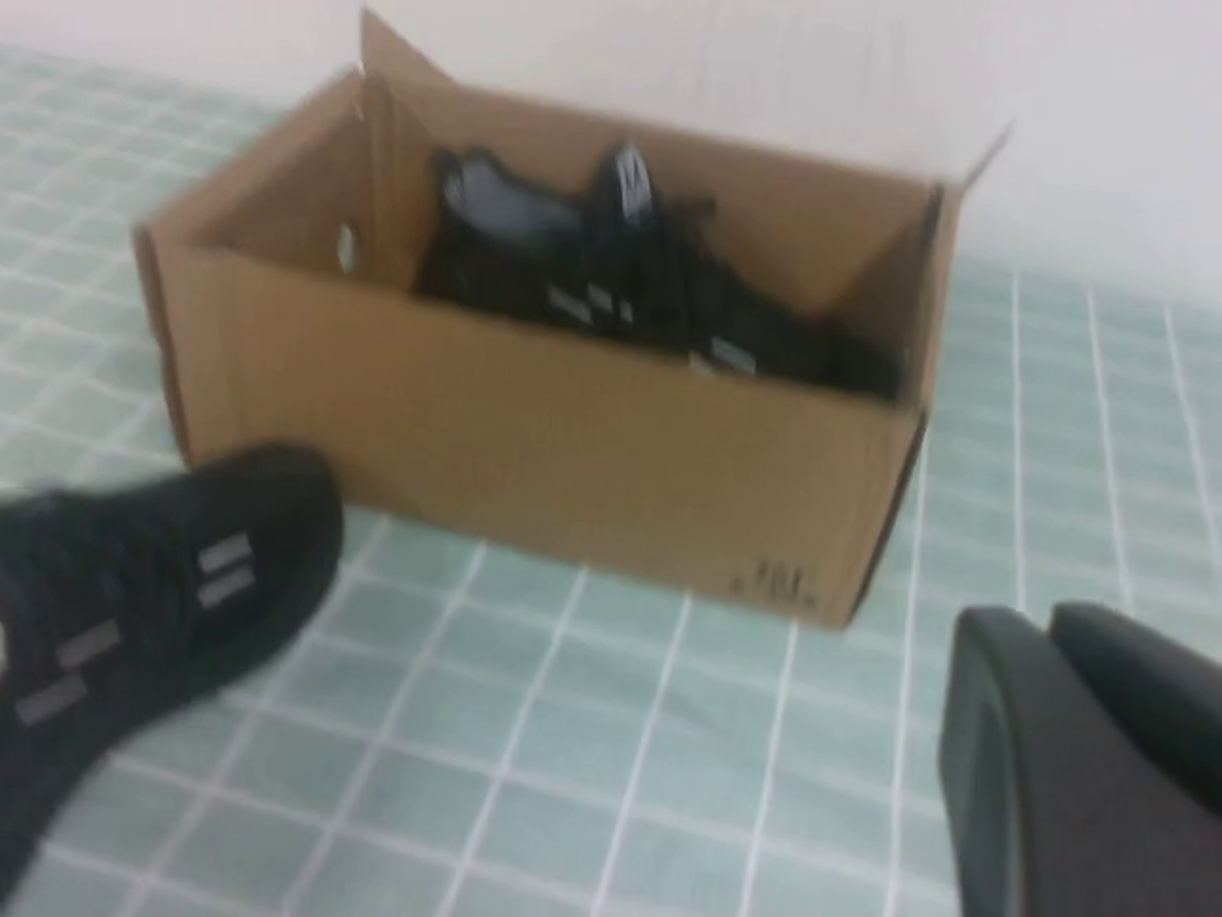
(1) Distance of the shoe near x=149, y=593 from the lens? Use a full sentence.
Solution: From where the picture was taken, the shoe near x=149, y=593 is about 404 millimeters away.
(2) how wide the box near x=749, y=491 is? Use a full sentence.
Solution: The box near x=749, y=491 is roughly 306 millimeters across.
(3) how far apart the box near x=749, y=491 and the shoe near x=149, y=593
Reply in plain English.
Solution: Straight-line distance, the box near x=749, y=491 to the shoe near x=149, y=593: 218 millimeters.
